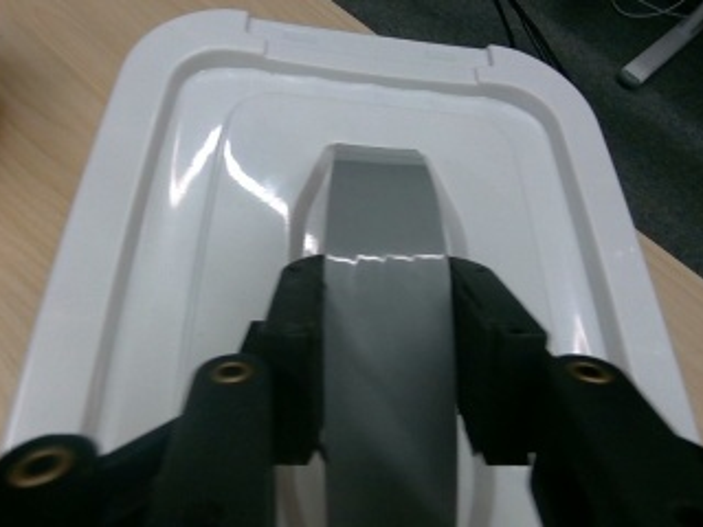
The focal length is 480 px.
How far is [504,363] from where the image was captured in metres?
0.075

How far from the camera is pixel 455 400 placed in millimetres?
87

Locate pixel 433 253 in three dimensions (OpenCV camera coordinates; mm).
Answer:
(16, -2, 95)

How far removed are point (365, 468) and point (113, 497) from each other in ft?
0.134

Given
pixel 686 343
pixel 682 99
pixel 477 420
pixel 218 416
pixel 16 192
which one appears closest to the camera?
pixel 218 416

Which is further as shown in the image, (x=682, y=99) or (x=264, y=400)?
(x=682, y=99)

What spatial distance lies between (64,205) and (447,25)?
1.403m

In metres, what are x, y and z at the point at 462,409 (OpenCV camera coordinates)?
(0.020, 0.026, 0.087)

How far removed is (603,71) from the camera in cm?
143.9

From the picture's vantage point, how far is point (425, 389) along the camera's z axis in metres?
0.087

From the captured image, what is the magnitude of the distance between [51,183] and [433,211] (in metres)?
0.257

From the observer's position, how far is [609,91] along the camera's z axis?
55.24 inches

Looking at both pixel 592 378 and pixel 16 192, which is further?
pixel 16 192

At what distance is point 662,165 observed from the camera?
1303 mm

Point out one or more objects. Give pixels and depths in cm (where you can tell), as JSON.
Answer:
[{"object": "grey strip handle", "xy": [383, 216], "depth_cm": 10.6}, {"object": "lid", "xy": [152, 220]}]

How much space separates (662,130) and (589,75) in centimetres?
25.8

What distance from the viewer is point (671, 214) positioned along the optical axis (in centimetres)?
122.9

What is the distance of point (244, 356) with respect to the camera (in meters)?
0.073
